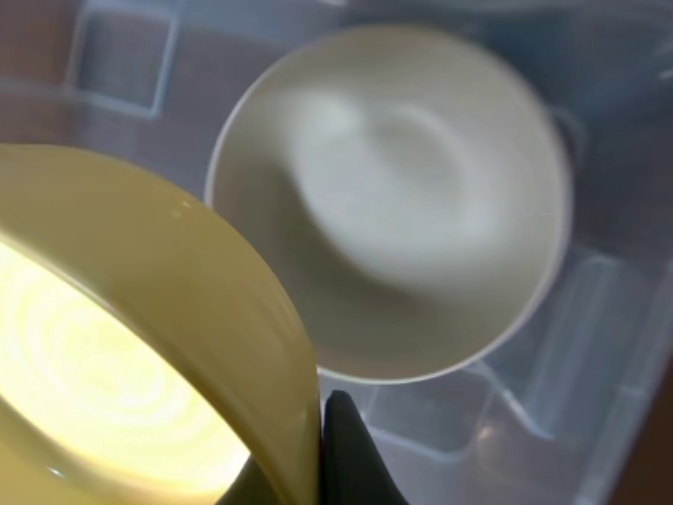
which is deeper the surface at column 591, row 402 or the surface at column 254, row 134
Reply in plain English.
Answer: Looking at the surface at column 591, row 402 and the surface at column 254, row 134, the one further back is the surface at column 591, row 402.
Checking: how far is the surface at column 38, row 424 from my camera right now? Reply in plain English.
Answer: The z-distance from the camera to the surface at column 38, row 424 is 13.1 cm.
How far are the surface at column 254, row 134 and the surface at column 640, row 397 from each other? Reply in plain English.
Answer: Going straight from the surface at column 254, row 134 to the surface at column 640, row 397 covers 29.1 cm.
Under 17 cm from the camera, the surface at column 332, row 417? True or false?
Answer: True.
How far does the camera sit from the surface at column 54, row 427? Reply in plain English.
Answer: From where the picture was taken, the surface at column 54, row 427 is about 13.2 cm away.
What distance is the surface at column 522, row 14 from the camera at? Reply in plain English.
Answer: Seen from the camera, the surface at column 522, row 14 lies at a depth of 30.1 cm.
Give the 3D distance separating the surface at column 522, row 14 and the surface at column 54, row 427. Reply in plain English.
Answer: As the crow flies, the surface at column 522, row 14 to the surface at column 54, row 427 is 32.1 cm.
